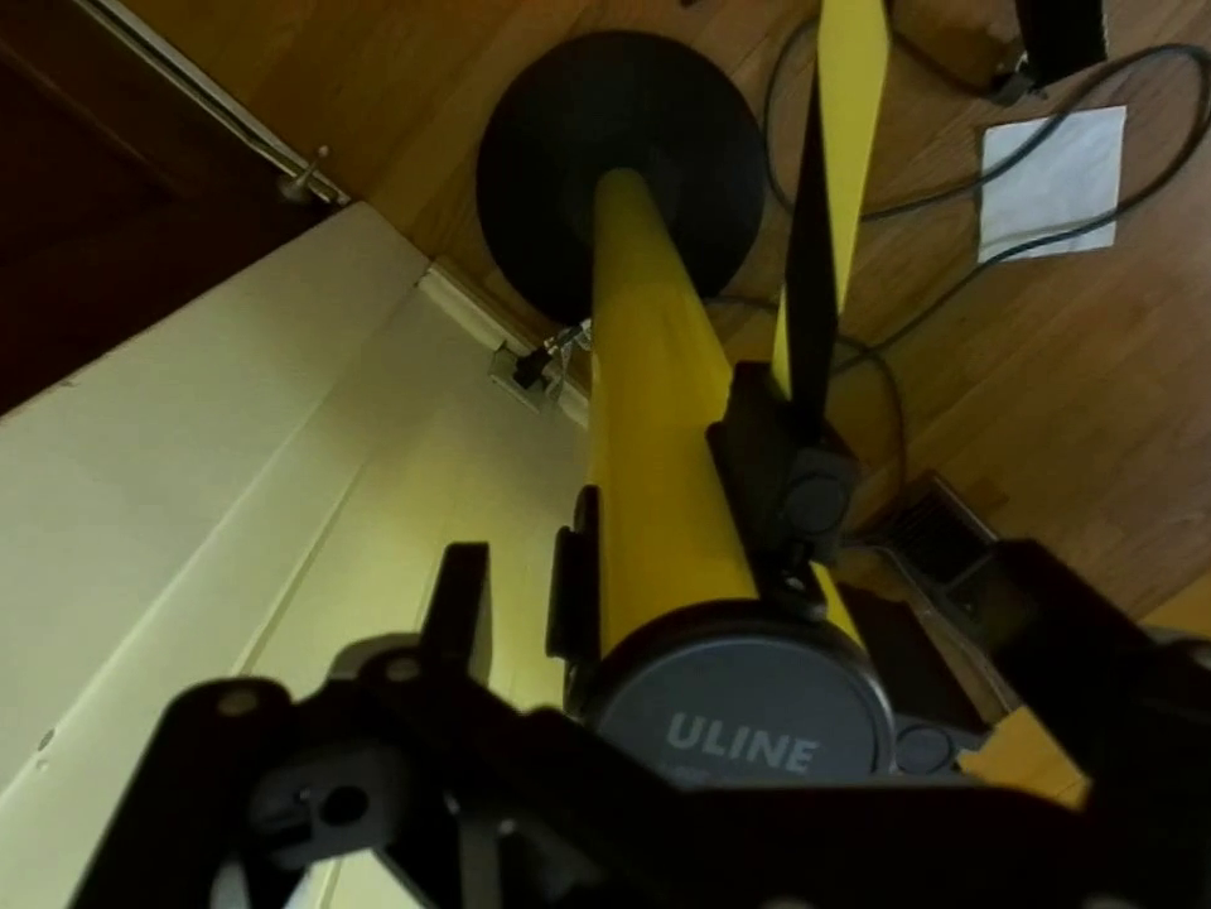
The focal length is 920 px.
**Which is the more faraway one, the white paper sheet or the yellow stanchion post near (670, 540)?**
white paper sheet

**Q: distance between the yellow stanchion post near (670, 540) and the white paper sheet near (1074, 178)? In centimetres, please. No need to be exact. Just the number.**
113

